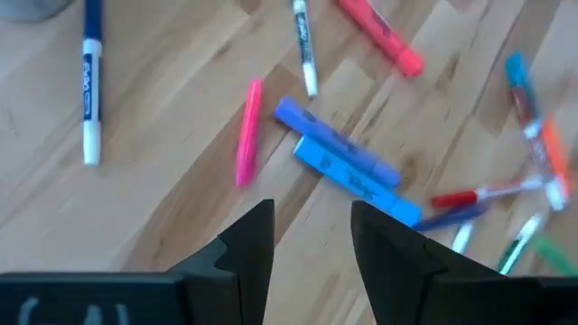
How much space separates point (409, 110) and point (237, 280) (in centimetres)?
26.6

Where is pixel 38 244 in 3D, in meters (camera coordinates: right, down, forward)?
(-0.162, 0.051, 0.186)

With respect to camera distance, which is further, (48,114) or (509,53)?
(509,53)

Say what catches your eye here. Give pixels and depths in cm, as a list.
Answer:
- purple marker [334, 143]: 23.6 cm
- pink marker [247, 131]: 22.6 cm
- blue marker [356, 183]: 23.5 cm

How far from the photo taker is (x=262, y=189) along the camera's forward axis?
22.9cm

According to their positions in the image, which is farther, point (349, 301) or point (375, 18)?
point (375, 18)

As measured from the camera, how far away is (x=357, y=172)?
9.29 inches

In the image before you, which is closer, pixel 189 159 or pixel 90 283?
pixel 90 283

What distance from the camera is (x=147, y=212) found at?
206 millimetres

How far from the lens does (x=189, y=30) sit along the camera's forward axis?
237 millimetres

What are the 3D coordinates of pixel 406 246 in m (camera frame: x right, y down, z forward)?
(0.028, 0.020, 0.071)

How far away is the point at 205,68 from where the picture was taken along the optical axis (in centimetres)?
23.5

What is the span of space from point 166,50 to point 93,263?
0.536 ft

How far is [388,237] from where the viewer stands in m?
0.076

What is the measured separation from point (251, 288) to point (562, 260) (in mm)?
368

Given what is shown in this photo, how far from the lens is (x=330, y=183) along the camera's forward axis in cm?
24.5

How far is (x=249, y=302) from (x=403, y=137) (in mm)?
241

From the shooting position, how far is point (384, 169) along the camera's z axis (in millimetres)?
243
